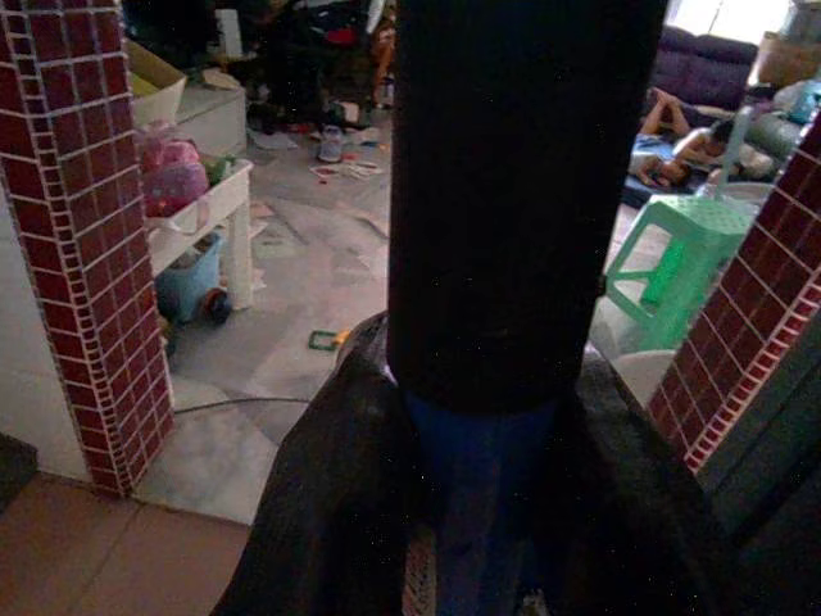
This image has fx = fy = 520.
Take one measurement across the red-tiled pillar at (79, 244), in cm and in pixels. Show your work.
Real span: about 17.2 cm
Edge pixels: (25, 251), (144, 236)
Span in the image = sqrt((144 - 25)^2 + (251 - 236)^2) = 120 px
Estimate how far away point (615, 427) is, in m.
0.062
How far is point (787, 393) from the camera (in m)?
0.641
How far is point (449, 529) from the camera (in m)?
0.072
